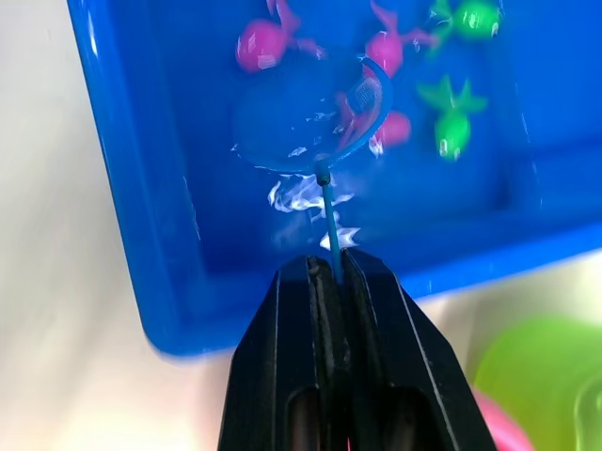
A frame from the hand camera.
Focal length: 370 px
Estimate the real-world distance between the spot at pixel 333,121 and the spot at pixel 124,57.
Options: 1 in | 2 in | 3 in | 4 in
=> 4 in
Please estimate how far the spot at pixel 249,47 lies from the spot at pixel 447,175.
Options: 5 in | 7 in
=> 5 in
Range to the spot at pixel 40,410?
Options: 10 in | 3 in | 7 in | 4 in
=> 7 in
